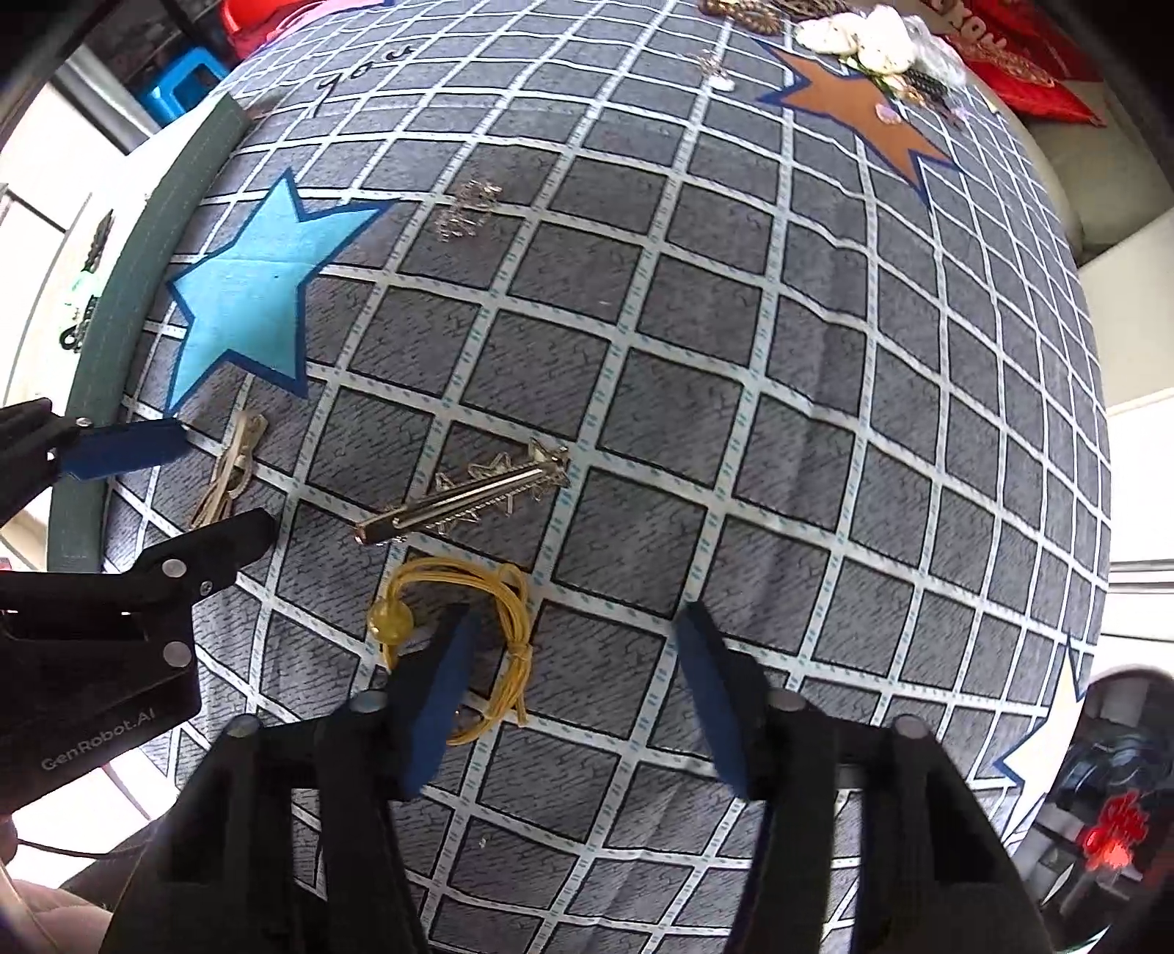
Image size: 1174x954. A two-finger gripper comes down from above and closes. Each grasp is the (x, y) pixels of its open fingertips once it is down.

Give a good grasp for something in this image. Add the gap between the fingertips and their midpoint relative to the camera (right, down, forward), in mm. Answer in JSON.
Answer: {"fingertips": [[225, 427], [262, 464]], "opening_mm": 28, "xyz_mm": [-119, -20, 129]}

